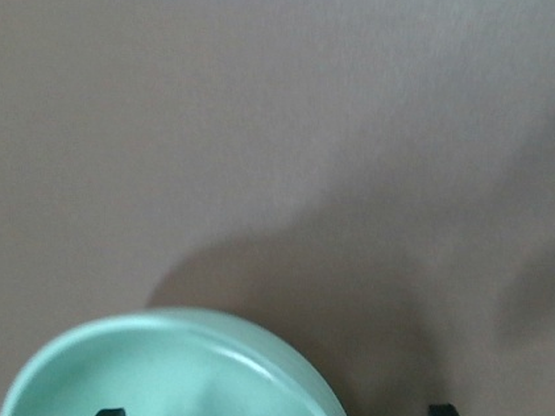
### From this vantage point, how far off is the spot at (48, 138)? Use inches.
That's 9 in.

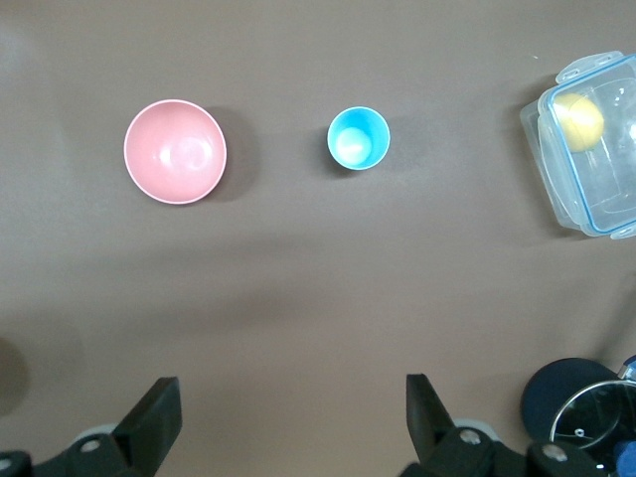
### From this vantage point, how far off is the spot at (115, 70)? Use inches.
That's 21 in.

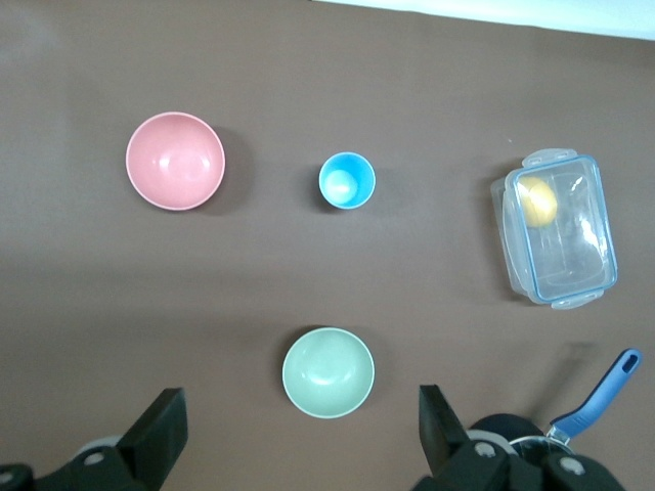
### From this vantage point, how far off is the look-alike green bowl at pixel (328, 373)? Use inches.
That's 25 in.

